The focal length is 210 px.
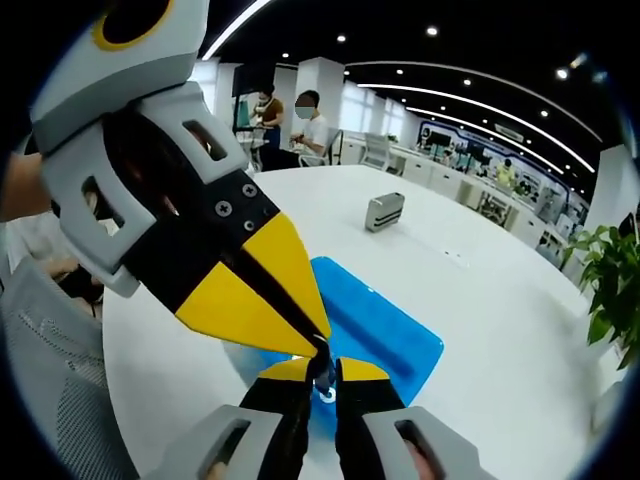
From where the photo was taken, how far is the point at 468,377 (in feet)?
0.571

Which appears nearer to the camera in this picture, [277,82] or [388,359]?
[388,359]

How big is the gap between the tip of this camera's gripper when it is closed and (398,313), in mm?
92

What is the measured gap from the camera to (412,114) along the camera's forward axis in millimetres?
4549

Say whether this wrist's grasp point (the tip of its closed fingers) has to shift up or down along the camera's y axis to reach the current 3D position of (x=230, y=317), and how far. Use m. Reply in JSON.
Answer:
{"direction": "up", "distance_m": 0.044}

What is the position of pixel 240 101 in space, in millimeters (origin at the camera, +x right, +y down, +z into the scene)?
(-705, -1304, 1365)

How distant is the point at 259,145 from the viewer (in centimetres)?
187.5

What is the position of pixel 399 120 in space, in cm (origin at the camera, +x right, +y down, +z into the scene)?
(205.9, -359.2, 461.5)

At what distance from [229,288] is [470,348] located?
29.3cm

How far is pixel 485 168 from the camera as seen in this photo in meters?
3.180

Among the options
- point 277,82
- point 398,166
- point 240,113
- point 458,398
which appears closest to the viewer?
point 458,398

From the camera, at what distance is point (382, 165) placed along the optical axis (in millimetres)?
2351

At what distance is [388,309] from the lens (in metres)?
0.195

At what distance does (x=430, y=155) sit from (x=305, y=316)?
467.9 centimetres

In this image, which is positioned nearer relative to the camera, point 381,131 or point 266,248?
point 266,248

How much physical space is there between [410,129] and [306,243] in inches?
237.78

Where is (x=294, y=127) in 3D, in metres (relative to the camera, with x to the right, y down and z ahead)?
(-0.522, -2.319, 3.370)

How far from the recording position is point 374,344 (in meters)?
0.207

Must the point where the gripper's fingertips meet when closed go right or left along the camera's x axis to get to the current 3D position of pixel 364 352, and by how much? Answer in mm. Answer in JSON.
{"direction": "right", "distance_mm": 39}

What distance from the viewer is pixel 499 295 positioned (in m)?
0.300

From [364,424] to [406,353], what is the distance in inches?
6.45

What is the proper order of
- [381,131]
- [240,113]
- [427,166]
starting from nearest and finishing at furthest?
1. [240,113]
2. [427,166]
3. [381,131]

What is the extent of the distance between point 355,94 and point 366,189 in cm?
459.5

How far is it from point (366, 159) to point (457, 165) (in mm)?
2731

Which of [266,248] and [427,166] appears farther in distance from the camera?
[427,166]

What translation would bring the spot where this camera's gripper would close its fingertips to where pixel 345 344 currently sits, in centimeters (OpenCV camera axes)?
(2.0, 3.4, 8.3)

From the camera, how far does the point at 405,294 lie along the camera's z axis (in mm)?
286
